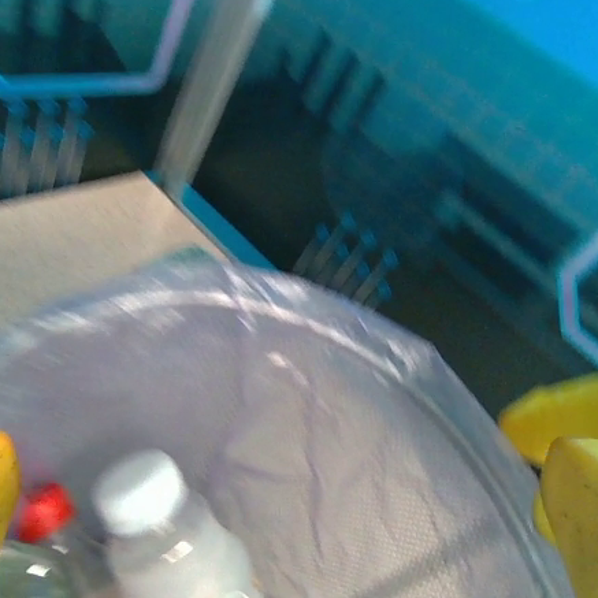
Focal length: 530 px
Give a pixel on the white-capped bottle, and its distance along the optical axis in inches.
column 145, row 494, 9.6 inches
